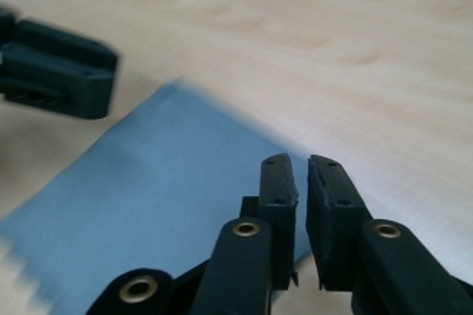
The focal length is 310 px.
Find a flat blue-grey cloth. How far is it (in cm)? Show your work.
Pixel: (156, 201)
Opposite edges: (40, 295), (278, 143)
Size in pixels = sqrt((278 - 40)**2 + (295 - 143)**2) = 282 px
Physical size ~ 12.7 cm
Distance = focal length * physical size / size in pixels = 310 * 12.7 / 282 = 14.0 cm
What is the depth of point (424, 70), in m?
0.167
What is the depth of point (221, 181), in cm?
14.8
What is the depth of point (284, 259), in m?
0.072
